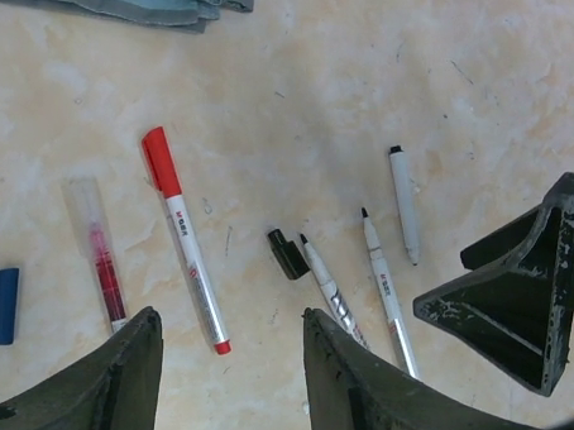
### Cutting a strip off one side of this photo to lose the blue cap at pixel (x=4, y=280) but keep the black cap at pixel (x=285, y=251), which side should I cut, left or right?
Left

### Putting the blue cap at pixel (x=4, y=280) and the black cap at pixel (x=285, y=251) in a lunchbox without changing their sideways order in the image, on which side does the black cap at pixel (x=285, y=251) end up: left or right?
Right

